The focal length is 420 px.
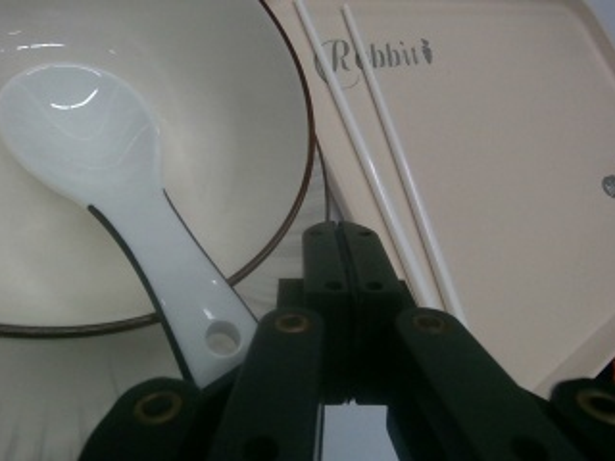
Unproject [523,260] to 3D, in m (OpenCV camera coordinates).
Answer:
(0.131, 0.018, 0.255)

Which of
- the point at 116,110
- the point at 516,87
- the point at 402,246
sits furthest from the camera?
the point at 516,87

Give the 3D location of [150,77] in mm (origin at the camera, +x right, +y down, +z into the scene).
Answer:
(-63, -62, 166)

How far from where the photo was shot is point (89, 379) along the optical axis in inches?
5.07

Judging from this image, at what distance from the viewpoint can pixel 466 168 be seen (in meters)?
0.26

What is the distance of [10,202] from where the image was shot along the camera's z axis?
127 millimetres

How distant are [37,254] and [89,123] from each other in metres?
0.05

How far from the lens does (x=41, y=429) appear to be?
4.69 inches

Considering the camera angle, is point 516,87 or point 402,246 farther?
point 516,87

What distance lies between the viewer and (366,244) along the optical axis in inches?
3.99

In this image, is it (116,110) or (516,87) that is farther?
(516,87)

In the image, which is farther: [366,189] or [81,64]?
[366,189]

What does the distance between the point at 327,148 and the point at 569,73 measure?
284 millimetres

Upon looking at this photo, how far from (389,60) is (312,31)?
0.179 feet

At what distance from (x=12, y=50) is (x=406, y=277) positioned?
0.622ft

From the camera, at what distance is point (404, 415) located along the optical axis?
0.07 m

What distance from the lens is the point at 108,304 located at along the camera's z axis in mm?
124

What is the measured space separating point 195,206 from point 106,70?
0.207ft

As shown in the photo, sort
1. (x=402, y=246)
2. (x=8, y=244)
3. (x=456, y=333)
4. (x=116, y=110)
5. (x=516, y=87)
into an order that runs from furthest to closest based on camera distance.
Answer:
(x=516, y=87), (x=402, y=246), (x=116, y=110), (x=8, y=244), (x=456, y=333)

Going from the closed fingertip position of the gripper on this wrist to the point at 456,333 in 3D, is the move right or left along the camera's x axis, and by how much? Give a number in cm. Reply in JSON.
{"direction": "right", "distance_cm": 1.8}

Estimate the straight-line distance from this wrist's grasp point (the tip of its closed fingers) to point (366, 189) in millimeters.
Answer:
106

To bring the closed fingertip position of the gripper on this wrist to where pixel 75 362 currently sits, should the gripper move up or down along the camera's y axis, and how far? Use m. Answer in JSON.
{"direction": "down", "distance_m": 0.034}

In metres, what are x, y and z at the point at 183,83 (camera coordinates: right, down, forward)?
(-0.050, -0.060, 0.167)

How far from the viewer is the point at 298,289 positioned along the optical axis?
0.09 metres

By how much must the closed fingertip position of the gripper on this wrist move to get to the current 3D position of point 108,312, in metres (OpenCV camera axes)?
(-0.066, 0.017, 0.009)

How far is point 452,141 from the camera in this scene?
259 mm

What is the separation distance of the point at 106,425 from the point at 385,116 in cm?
21.1
